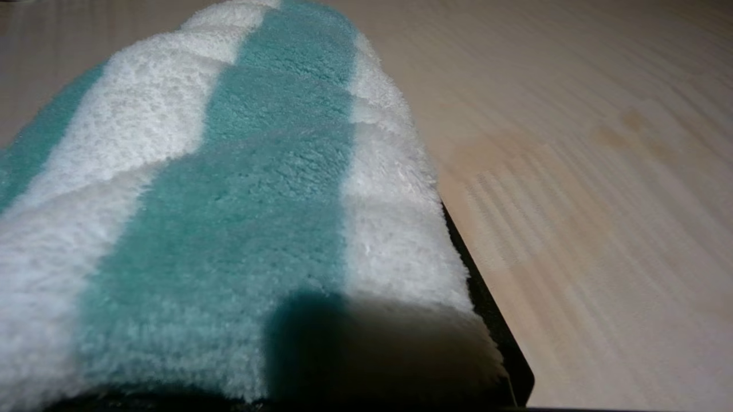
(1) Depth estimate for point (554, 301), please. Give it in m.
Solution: 0.16m
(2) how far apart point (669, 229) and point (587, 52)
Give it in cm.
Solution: 14cm
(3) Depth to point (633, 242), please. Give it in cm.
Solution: 17cm
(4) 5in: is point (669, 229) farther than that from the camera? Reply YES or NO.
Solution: YES
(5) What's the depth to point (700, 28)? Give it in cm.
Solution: 27cm
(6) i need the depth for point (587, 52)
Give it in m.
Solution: 0.25m
